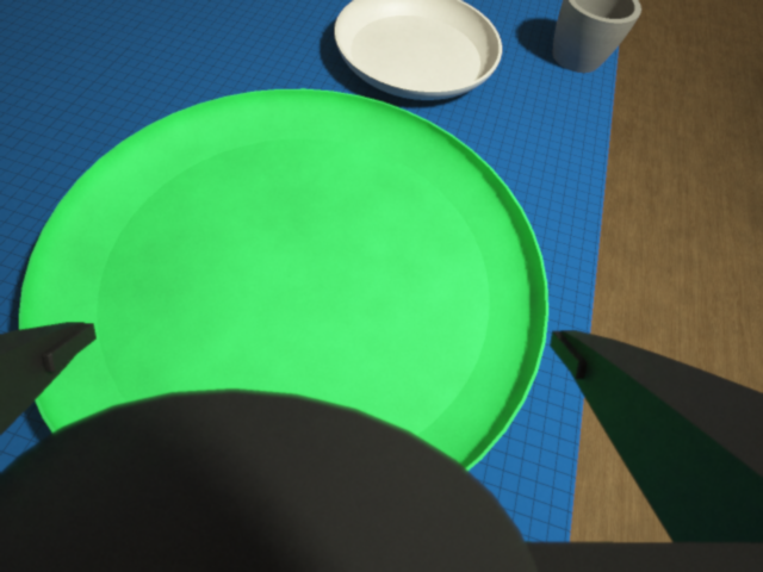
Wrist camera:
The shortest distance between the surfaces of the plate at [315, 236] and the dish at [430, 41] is 24 millimetres.
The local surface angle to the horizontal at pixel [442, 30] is 1 degree.
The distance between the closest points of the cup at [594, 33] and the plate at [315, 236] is 153 millimetres.
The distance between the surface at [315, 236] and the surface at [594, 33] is 271 millimetres.
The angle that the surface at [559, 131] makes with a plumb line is 90 degrees.
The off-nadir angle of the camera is 30 degrees.
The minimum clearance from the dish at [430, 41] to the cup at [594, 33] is 50 millimetres.
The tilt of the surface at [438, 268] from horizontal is 0 degrees.
